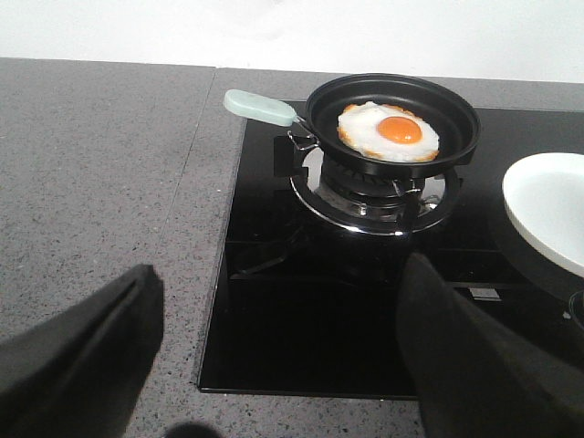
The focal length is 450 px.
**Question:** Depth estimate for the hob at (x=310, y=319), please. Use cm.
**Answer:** 35.3cm.

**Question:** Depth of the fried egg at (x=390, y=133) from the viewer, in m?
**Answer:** 0.420m.

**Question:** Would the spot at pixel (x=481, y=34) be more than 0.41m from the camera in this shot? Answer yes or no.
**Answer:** Yes.

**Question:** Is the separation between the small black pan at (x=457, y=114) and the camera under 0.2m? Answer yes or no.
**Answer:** No.

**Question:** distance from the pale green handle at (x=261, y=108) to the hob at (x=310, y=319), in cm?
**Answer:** 18.0cm.

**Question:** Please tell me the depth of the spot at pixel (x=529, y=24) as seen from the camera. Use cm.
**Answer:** 64.4cm.

